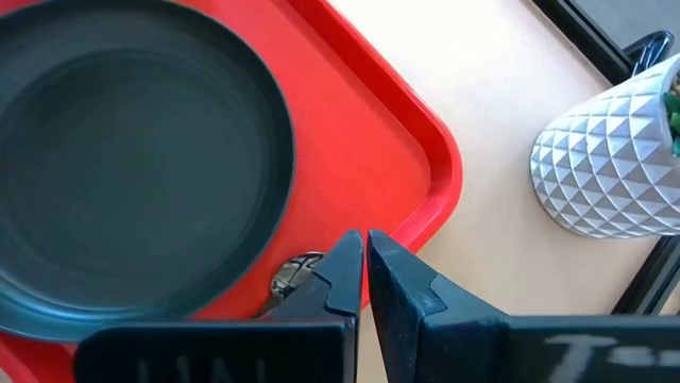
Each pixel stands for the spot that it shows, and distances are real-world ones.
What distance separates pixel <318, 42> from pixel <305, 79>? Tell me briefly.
As the crow flies, pixel <318, 42> to pixel <305, 79> is 4.2 centimetres.
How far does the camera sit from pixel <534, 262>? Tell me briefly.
The z-distance from the camera to pixel <534, 262> is 34.3 centimetres.
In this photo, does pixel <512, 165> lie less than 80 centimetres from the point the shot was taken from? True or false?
True.
